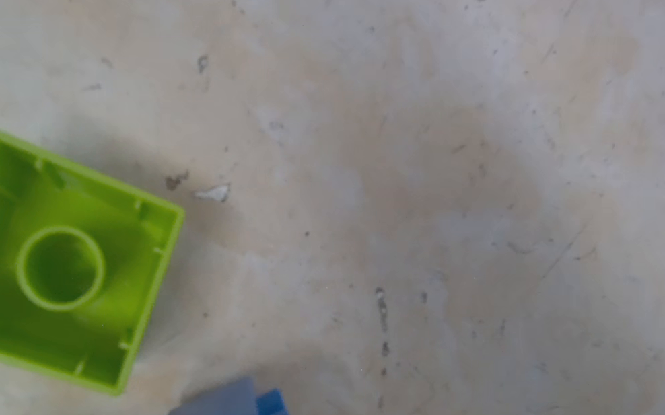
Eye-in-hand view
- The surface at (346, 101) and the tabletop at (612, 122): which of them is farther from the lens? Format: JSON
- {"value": "tabletop at (612, 122)"}
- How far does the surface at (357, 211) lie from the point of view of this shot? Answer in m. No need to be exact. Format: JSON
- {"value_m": 0.11}
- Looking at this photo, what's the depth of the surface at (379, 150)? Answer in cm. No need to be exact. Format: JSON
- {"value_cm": 12}
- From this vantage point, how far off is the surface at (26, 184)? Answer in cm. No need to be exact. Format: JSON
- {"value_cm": 8}
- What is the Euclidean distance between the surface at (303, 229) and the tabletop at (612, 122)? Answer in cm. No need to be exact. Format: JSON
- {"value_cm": 10}
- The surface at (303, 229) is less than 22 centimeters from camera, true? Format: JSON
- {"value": true}
